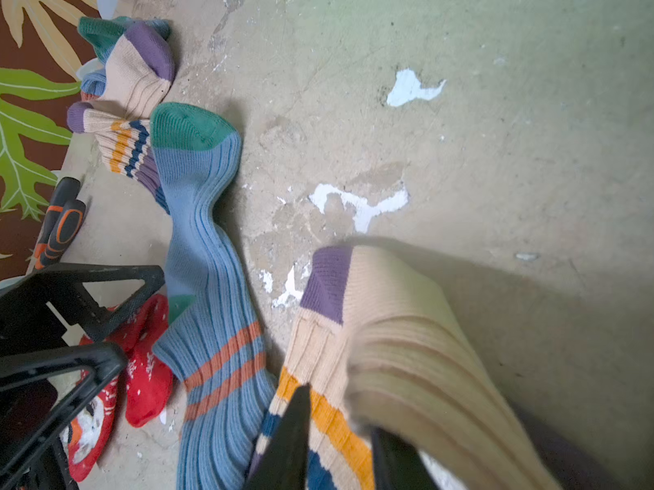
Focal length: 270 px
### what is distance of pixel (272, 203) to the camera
19.1 centimetres.

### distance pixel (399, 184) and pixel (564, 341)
9.2 centimetres.

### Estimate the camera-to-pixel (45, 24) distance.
44.5 centimetres.

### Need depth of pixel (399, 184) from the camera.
14.3 centimetres.

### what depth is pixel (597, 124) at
10.3 centimetres.

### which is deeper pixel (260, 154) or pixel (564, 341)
Pixel (260, 154).

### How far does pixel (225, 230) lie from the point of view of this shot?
21.3 centimetres.

